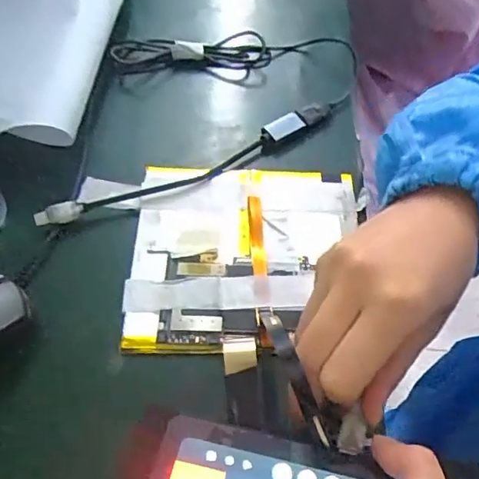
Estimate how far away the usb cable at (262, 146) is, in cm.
32.1
